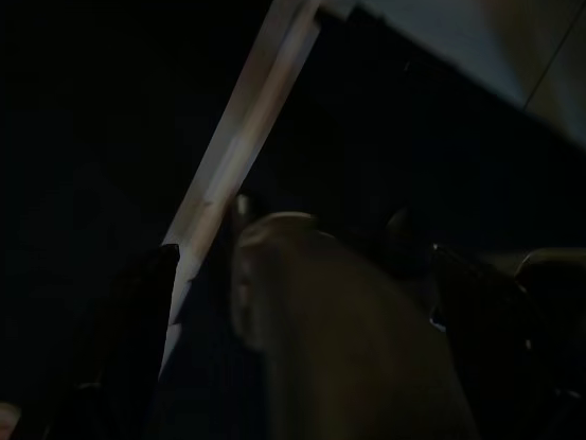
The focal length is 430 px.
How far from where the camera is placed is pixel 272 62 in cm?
59.4

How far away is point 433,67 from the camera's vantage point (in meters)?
0.635

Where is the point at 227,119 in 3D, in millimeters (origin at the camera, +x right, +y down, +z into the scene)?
(-92, -141, 599)

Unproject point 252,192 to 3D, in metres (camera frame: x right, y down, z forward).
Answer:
(-0.057, -0.039, 0.615)

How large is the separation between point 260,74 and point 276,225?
274 mm

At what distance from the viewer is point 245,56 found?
1.937ft

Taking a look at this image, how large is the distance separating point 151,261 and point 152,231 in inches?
21.30

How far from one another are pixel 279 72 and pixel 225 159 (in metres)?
0.142

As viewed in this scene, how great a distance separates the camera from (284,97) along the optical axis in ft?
1.980

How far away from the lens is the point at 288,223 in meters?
0.386

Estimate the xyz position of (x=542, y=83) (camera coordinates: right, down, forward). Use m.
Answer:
(0.405, -0.223, 0.707)

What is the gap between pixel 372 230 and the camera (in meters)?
0.659

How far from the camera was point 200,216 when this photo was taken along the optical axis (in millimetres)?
620

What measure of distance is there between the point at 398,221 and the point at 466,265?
0.582 m

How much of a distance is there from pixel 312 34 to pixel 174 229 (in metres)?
0.335

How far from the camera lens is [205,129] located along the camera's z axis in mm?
601

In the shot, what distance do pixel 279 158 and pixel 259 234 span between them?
0.794 feet

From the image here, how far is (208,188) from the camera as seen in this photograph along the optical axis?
0.612 metres
